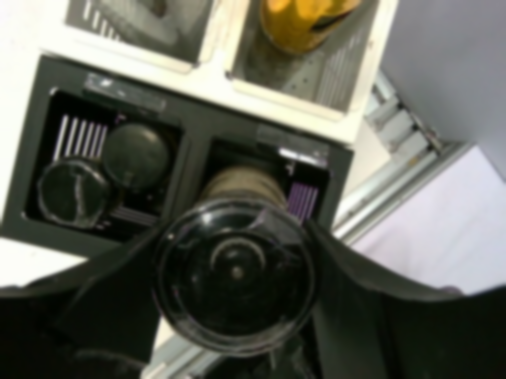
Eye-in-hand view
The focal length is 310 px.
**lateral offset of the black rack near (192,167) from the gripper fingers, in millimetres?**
left by 29 mm

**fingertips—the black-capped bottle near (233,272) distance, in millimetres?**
40 mm

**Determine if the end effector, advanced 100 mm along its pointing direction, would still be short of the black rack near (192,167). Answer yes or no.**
no

